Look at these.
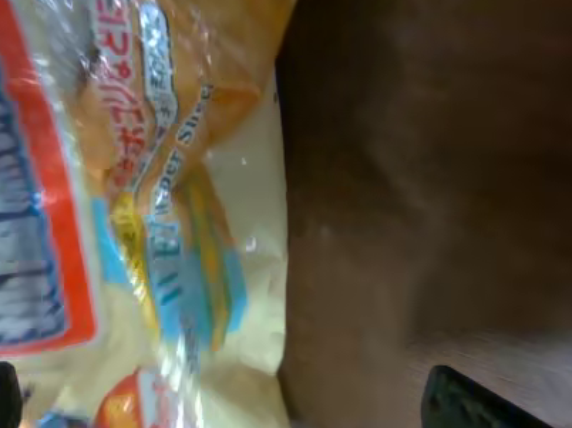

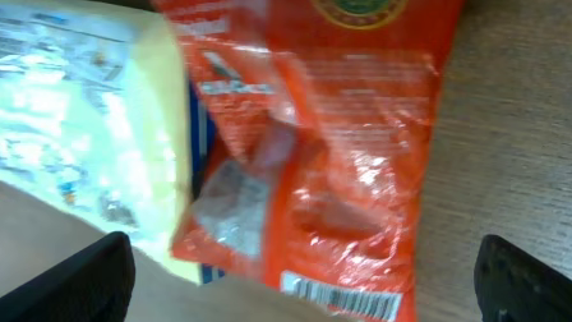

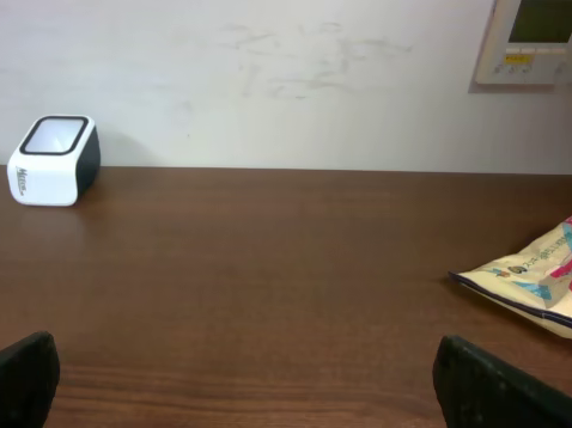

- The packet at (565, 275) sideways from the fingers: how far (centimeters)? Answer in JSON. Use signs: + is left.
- {"left_cm": -28.9}
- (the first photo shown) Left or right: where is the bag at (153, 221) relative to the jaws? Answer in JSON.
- {"answer": "left"}
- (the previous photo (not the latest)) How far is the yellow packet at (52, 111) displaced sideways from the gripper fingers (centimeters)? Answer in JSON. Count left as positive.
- {"left_cm": 12.1}
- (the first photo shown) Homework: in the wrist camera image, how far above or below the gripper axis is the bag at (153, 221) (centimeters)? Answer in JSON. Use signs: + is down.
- {"down_cm": -3.0}
